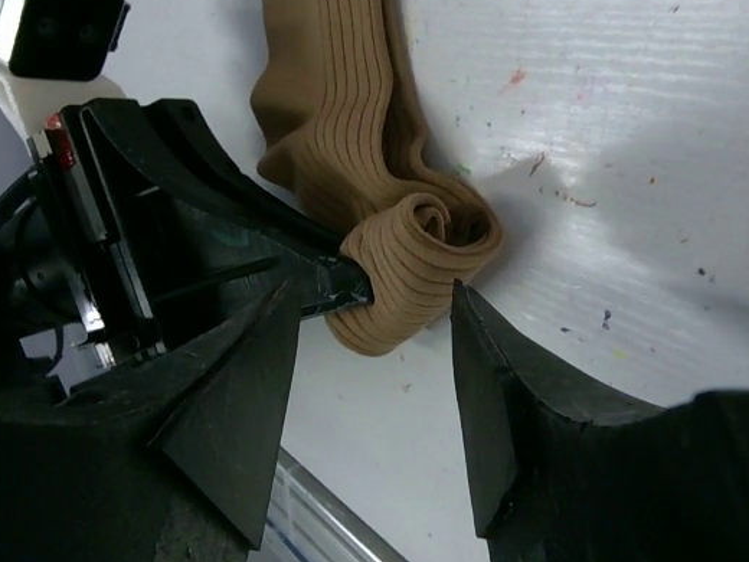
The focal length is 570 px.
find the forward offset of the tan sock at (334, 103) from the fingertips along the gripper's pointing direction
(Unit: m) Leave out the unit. 0.095
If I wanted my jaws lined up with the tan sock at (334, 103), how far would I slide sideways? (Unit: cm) left by 1.8
